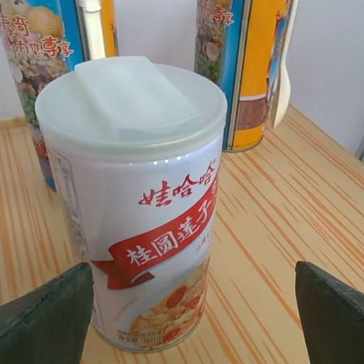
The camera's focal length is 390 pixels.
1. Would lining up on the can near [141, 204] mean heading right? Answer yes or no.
No.
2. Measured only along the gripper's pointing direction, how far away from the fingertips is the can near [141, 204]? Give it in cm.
0.5
